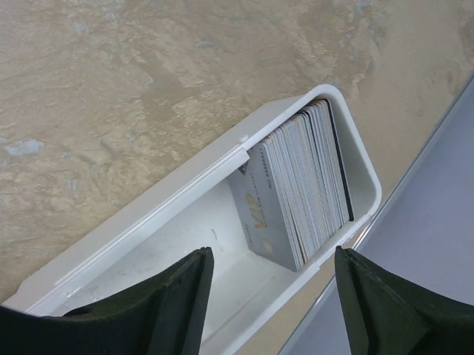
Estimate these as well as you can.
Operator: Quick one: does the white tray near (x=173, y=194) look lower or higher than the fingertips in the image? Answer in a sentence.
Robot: The white tray near (x=173, y=194) is higher in the image.
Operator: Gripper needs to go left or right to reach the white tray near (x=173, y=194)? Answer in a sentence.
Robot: Relative to the end effector, the white tray near (x=173, y=194) falls on the left.
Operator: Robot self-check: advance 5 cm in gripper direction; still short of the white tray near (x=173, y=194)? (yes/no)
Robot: no
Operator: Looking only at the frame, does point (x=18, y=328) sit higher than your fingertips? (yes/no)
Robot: No.
